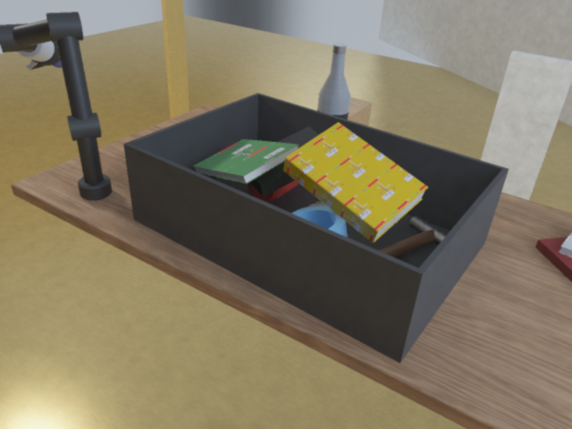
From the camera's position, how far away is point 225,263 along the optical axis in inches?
35.59

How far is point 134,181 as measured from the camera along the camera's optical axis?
97.3 cm

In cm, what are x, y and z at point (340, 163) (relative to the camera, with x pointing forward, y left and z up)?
(87.6, -9.4, 9.0)

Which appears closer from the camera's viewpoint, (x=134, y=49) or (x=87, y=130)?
(x=87, y=130)

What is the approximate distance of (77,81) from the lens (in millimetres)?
977

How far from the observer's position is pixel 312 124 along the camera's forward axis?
3.773ft

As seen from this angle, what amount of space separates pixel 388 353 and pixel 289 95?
146.61 inches

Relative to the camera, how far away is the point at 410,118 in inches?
155.49

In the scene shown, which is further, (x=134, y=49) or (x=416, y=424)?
(x=134, y=49)

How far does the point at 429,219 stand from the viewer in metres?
1.069

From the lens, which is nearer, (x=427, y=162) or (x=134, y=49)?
(x=427, y=162)

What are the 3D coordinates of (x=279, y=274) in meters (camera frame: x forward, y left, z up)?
(0.828, 0.011, -0.099)

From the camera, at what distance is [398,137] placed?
1033 mm

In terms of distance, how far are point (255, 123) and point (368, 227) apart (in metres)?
0.541

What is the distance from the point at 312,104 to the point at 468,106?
133.5 cm

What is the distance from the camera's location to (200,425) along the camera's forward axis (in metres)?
1.593

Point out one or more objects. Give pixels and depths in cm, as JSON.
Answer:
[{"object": "book", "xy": [246, 160], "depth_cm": 97.5}]

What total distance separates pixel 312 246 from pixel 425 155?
391 mm
